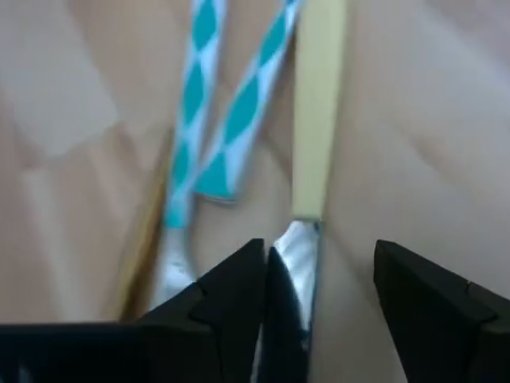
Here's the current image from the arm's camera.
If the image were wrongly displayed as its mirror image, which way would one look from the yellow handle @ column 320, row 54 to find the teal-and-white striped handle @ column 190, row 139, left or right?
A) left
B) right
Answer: B
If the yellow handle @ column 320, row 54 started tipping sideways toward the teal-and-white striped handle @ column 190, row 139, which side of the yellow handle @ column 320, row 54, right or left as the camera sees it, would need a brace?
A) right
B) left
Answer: B
